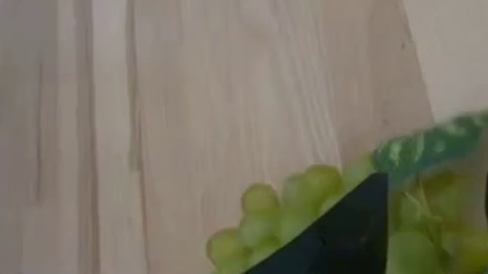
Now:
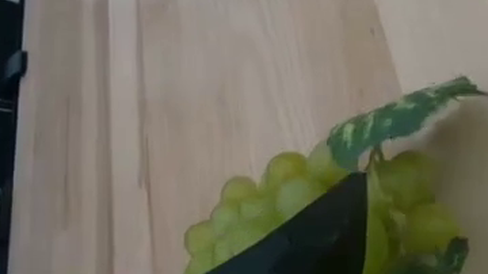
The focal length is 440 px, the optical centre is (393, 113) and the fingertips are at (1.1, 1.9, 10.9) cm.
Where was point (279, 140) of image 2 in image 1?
[296, 144]
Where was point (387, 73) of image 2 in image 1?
[416, 89]
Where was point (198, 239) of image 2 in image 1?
[224, 248]
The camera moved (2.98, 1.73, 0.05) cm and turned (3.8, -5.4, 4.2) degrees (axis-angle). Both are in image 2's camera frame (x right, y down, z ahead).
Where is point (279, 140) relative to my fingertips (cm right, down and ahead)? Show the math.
Match in image 1: (296, 144)
Lens distortion: small
With the camera's turn undone = (296, 144) rotated by (-3.8, 5.4, -4.2) degrees = (342, 178)
Parallax in x = 342 - 279 = 63 px
Pixels from centre = 342 - 393 = -51 px
Depth = (focal length * move right - pixels from centre * move ahead) / parallax = (440 * 2.98 - (-51) * 0.05) / 63 = (1311.2 - (-2.55)) / 63 = 1313.75 / 63 = 20.9 cm
Right of the camera = (x - centre x) * depth / focal length = (279 - 393) * 20.9 / 440 = -5.4 cm
Down from the camera = (y - centre y) * depth / focal length = (140 - 113) * 20.9 / 440 = 1.3 cm
From the fingertips = (right, down, depth) - fingertips = (-5.4, 1.3, 20.9) - (1.1, 1.9, 10.9) = (-6.5, -0.6, 10.0) cm
If I closed now, would that point be between the fingertips? no
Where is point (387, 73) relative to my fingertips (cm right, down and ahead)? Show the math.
Match in image 1: (416, 89)
Lens distortion: small
With the camera's turn undone = (416, 89) rotated by (-3.8, 5.4, -4.2) degrees = (457, 115)
Parallax in x = 457 - 387 = 70 px
Pixels from centre = 457 - 393 = 64 px
Depth = (focal length * move right - pixels from centre * move ahead) / parallax = (440 * 2.98 - 64 * 0.05) / 70 = (1311.2 - 3.2) / 70 = 1308 / 70 = 18.7 cm
Right of the camera = (x - centre x) * depth / focal length = (387 - 393) * 18.7 / 440 = -0.3 cm
Down from the camera = (y - centre y) * depth / focal length = (73 - 113) * 18.7 / 440 = -1.7 cm
From the fingertips = (right, down, depth) - fingertips = (-0.3, -1.7, 18.7) - (1.1, 1.9, 10.9) = (-1.4, -3.6, 7.8) cm
If I closed now, would that point be between the fingertips? no
